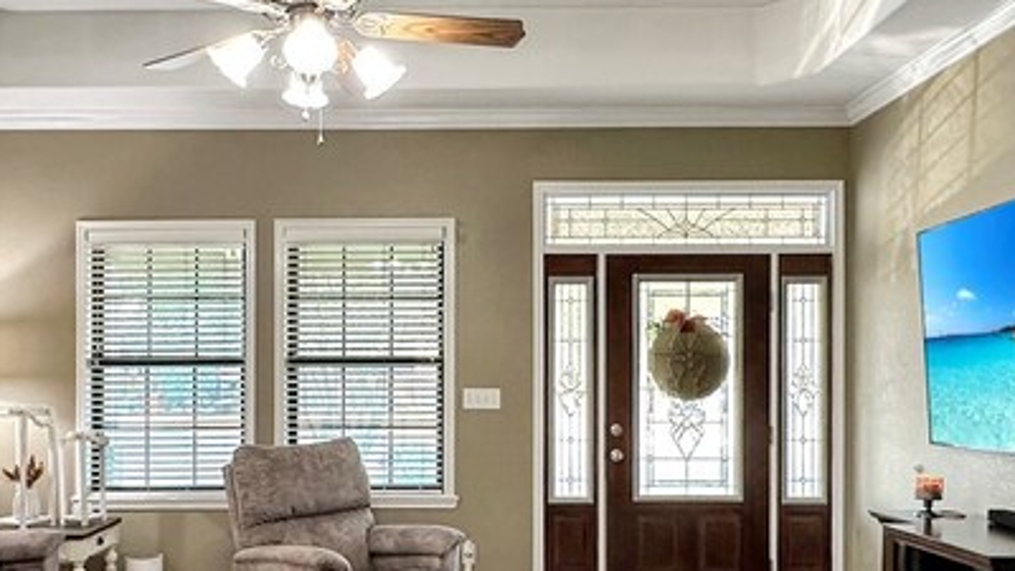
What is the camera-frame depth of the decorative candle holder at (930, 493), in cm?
373.2
